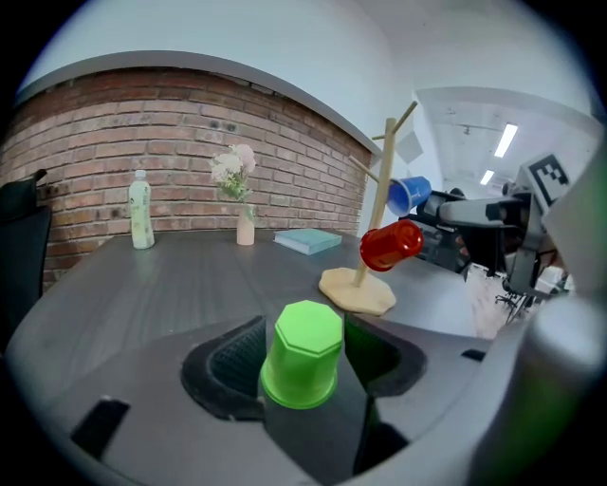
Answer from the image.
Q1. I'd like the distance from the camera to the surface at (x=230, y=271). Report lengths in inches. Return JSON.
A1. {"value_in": 11.0}

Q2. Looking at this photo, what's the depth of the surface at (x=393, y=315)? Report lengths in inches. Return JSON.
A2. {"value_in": 8.3}

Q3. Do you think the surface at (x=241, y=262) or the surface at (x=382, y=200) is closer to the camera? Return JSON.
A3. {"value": "surface at (x=382, y=200)"}

